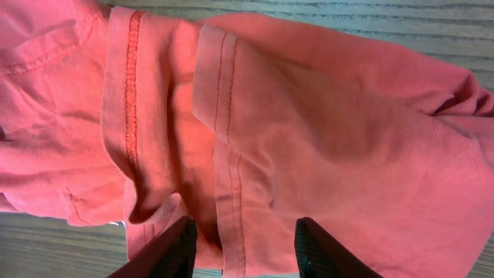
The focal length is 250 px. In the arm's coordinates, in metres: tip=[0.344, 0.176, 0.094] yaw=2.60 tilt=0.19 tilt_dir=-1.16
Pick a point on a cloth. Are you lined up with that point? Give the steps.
Cloth: at (248, 120)
Going straight down, the gripper lands at: (262, 158)
Gap right in the image ≈ -0.010 m
Gap up in the image ≈ 0.024 m
Image right, in the arm's axes = (cos(yaw), sin(yaw)) = (cos(2.60), sin(2.60)) = (-0.857, 0.516)
Image up, in the arm's axes = (-sin(yaw), cos(yaw)) = (-0.516, -0.857)
Move = gap right · image right + gap up · image up = -0.010 · (-0.857, 0.516) + 0.024 · (-0.516, -0.857) = (-0.004, -0.026) m
Goal = tip + move = (0.344, 0.176) + (-0.004, -0.026) = (0.340, 0.150) m
Length of the move = √((-0.004)² + (-0.026)²) = 0.026 m
Lined up (within 0.02 m)? 0.026 ≥ 0.02, so no
